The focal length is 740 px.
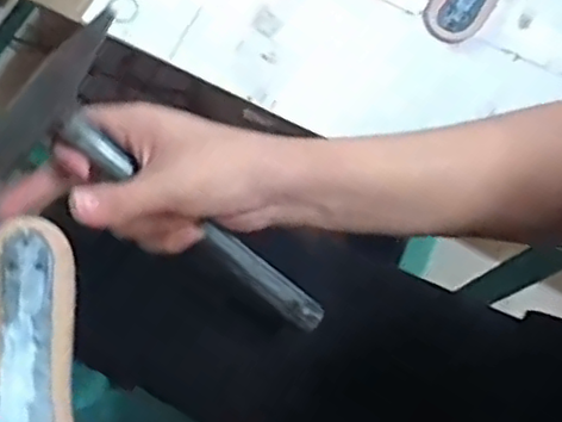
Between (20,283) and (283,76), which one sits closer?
(20,283)

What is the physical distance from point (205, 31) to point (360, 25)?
14.9cm

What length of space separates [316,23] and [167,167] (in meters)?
0.363

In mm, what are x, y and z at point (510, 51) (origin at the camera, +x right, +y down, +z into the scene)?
(212, -152, 752)

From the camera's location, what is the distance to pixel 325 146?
0.452 m

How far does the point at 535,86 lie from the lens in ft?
2.435

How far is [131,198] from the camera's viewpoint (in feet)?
1.303

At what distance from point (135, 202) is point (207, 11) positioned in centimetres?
36.2

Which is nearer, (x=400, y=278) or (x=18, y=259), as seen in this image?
(x=18, y=259)

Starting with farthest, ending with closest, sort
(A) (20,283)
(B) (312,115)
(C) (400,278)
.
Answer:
1. (B) (312,115)
2. (C) (400,278)
3. (A) (20,283)

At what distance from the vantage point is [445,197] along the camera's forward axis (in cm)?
46.0

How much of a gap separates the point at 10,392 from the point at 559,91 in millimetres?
584

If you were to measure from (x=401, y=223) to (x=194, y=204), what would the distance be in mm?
127

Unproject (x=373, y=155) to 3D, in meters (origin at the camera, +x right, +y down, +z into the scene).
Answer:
(0.052, -0.033, 0.455)

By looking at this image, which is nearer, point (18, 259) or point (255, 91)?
point (18, 259)

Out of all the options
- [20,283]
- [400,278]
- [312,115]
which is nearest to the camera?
[20,283]

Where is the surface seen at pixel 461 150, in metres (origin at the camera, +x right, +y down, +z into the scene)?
(0.100, -0.035, 0.453)

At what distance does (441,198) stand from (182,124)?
0.514ft

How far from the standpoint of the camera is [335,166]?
450mm

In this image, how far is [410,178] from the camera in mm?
456

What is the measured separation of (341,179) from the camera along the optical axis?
45.1 cm

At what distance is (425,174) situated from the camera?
0.455 m

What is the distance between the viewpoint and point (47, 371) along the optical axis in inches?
14.08
